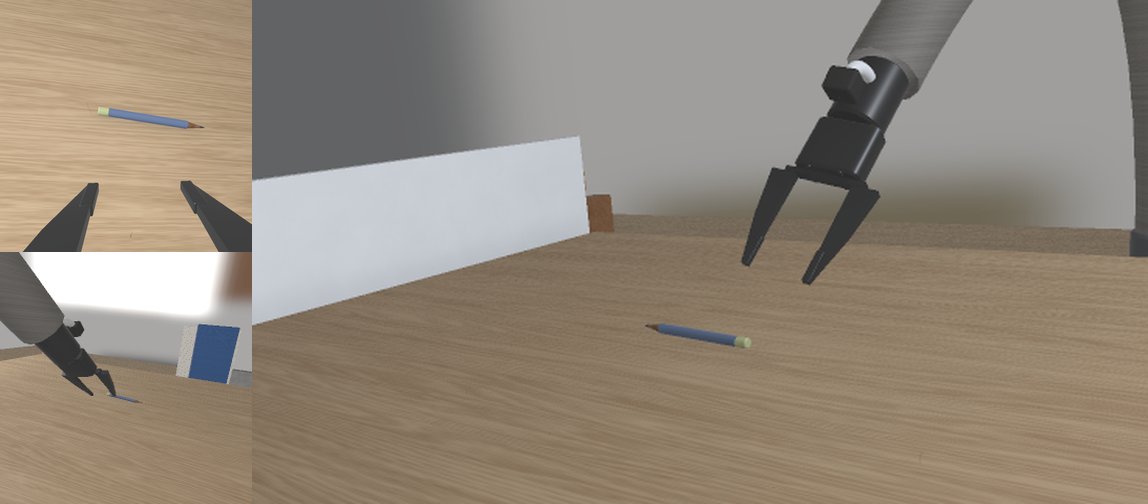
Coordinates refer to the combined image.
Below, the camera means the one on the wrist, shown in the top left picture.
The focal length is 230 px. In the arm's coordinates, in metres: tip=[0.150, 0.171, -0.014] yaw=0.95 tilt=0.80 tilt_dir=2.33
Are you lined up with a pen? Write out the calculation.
Pen: at (146, 118)
Where the gripper would land if lowered vertically: (128, 203)
Offset right in the picture ≈ 0.020 m
Offset up in the picture ≈ 0.088 m
Picture right, in the arm's axes = (cos(yaw), sin(yaw)) = (cos(0.95), sin(0.95)) = (0.582, 0.813)
Picture up, in the arm's axes = (-sin(yaw), cos(yaw)) = (-0.813, 0.582)
Move = offset right * picture right + offset up * picture up = 0.020 * (0.582, 0.813) + 0.088 * (-0.813, 0.582) = (-0.060, 0.067) m
Goal = tip + move = (0.150, 0.171) + (-0.060, 0.067) = (0.090, 0.238) m
Distance to move = sqrt((-0.060)^2 + 0.067^2) = 0.090 m
Lined up (within 0.02 m)? 0.090 >= 0.02, so no
